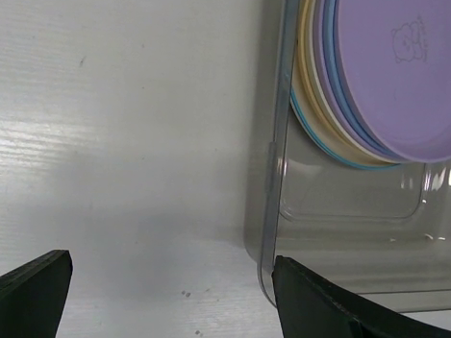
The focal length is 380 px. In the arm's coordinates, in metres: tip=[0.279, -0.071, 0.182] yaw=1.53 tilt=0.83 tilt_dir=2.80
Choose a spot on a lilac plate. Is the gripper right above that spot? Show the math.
Lilac plate: pixel (413, 45)
Going straight down, the gripper lands at: (113, 218)
Offset right in the image ≈ 0.240 m
Offset up in the image ≈ 0.146 m
Image right, in the arm's axes = (cos(yaw), sin(yaw)) = (cos(1.53), sin(1.53)) = (0.041, 0.999)
Image up, in the arm's axes = (-sin(yaw), cos(yaw)) = (-0.999, 0.041)
Move = offset right × image right + offset up × image up = 0.240 × (0.041, 0.999) + 0.146 × (-0.999, 0.041) = (-0.136, 0.246) m
Goal = tip + move = (0.279, -0.071) + (-0.136, 0.246) = (0.143, 0.175) m
Length of the move = √((-0.136)² + 0.246²) = 0.281 m
Lined up (within 0.02 m)? 0.281 ≥ 0.02, so no
